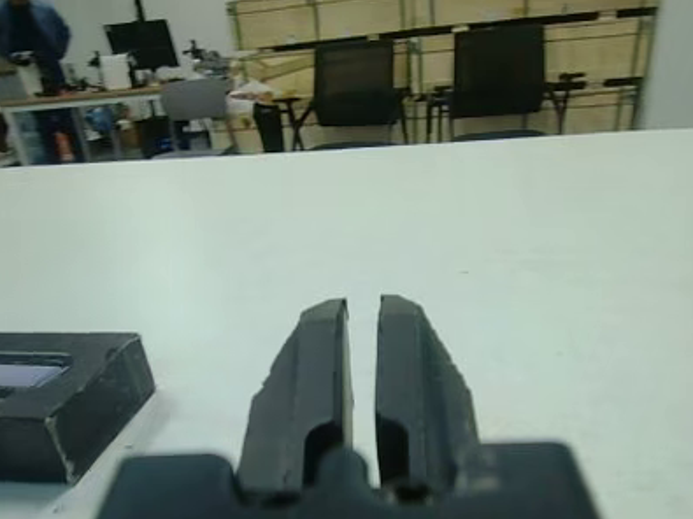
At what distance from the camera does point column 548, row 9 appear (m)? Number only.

2.663

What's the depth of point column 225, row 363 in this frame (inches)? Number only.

8.9

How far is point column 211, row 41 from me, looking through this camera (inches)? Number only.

174.2

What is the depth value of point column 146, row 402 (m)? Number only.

0.204

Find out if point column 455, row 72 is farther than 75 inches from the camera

Yes

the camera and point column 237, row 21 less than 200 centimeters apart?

No

